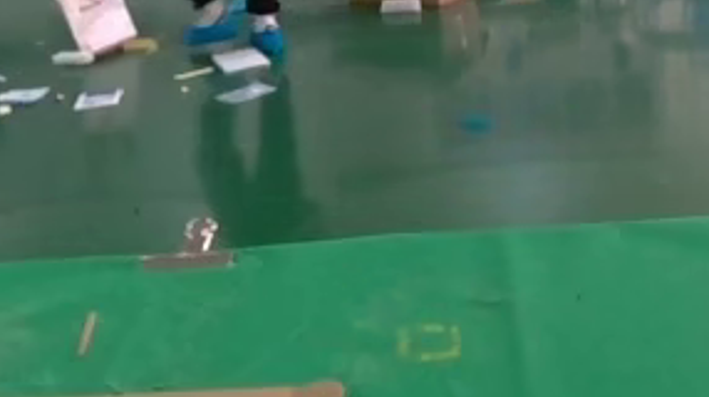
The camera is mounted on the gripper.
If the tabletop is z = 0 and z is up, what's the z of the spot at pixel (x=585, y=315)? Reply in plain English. It's 0.0 centimetres up.
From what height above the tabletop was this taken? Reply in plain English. The camera is at 34.9 centimetres.
